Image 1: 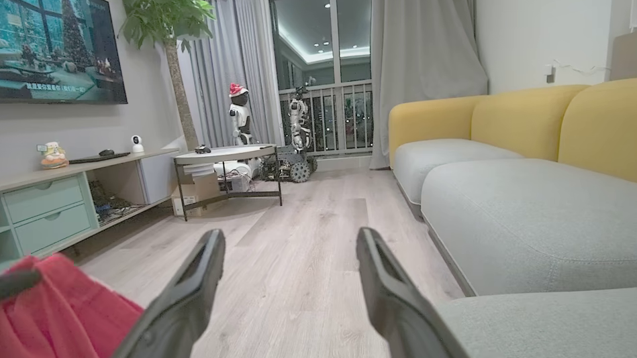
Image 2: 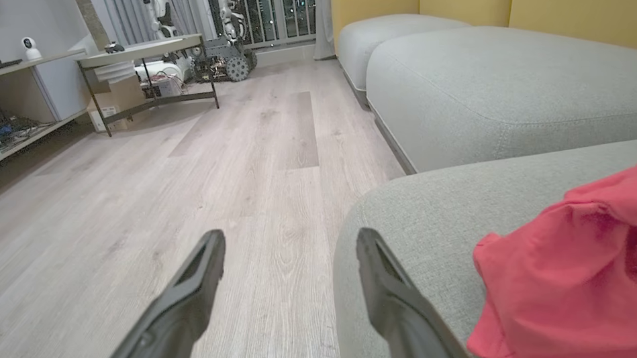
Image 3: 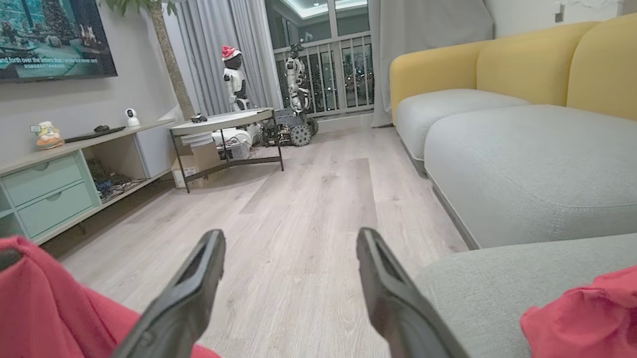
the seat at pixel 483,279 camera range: 0.4 m
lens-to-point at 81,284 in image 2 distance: 0.8 m
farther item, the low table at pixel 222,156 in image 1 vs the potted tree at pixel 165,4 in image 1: the potted tree
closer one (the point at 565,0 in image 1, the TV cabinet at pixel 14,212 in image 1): the TV cabinet at pixel 14,212 in image 1
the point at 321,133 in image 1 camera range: 4.0 m
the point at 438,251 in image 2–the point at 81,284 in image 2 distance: 0.9 m
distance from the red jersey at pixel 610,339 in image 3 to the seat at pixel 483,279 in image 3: 0.2 m
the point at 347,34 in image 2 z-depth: 2.2 m
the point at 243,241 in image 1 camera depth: 1.8 m
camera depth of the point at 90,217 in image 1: 1.7 m
